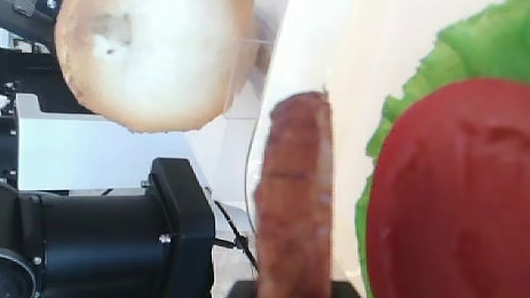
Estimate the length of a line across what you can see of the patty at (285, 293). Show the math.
Physical span ≈ 1.2 cm
Endpoints: (258, 293), (330, 293)
Span in pixels = 330 - 258 = 72 px
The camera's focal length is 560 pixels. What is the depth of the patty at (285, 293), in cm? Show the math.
Distance = focal length * physical span / span in pixels = 560 * 1.2 / 72 = 9.3 cm
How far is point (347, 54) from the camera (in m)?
0.225
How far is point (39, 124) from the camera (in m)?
0.866
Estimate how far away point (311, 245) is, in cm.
9.3
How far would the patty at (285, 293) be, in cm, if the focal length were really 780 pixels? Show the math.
Distance = focal length * physical span / span in pixels = 780 * 1.2 / 72 = 13.0 cm
